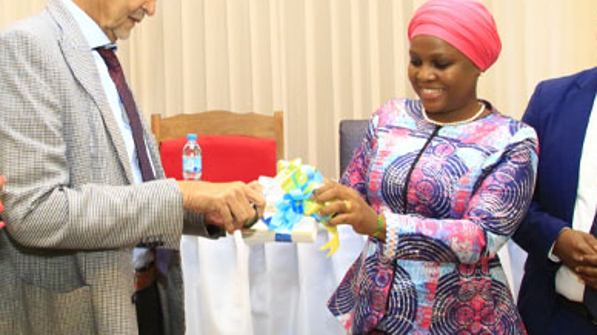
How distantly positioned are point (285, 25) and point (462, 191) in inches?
155

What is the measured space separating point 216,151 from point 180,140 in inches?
7.5

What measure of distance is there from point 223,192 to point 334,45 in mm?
4174

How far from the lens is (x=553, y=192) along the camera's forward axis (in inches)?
82.1

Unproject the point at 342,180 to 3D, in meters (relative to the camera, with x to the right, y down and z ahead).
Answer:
(0.12, 0.04, 2.23)

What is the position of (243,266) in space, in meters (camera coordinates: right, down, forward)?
(-0.20, 0.35, 2.86)

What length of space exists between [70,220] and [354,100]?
447 centimetres

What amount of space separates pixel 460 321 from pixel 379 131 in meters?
0.51

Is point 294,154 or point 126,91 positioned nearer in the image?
point 126,91

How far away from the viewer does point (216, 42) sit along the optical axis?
18.5 feet

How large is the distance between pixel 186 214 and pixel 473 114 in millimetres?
765

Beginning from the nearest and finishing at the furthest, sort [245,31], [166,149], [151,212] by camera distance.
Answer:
[151,212]
[166,149]
[245,31]

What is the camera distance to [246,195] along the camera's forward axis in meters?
1.73

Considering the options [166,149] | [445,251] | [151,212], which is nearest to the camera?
[151,212]

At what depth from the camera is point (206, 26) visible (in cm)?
561

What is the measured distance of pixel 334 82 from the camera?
5726 millimetres

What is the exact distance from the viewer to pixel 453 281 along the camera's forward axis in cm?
195

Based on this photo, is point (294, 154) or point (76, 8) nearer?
point (76, 8)

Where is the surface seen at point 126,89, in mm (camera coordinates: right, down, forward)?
(-372, -168, 1705)

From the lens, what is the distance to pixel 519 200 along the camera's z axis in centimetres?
194

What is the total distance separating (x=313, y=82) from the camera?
5711 millimetres

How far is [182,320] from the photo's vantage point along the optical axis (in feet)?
5.82

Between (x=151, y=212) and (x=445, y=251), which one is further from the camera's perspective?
(x=445, y=251)
